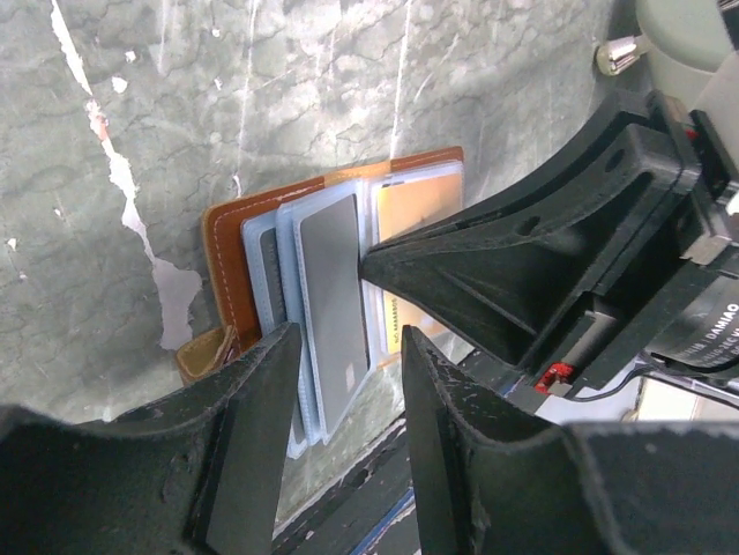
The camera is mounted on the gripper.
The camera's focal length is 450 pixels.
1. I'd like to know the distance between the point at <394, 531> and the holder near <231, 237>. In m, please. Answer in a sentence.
A straight line from the point at <394, 531> to the holder near <231, 237> would be 0.223 m long.
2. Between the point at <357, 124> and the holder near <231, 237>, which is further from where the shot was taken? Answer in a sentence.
Given the holder near <231, 237> and the point at <357, 124>, the farther one from the lens is the point at <357, 124>.
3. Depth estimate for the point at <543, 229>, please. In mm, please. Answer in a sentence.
The z-distance from the camera to the point at <543, 229> is 146 mm.
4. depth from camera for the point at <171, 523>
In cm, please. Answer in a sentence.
In this image, the depth of the point at <171, 523> is roughly 6.2 cm.
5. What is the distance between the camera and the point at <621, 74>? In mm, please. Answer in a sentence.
The distance between the lens and the point at <621, 74> is 397 mm.
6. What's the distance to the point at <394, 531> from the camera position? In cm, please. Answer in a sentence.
The point at <394, 531> lies at roughly 27.9 cm from the camera.
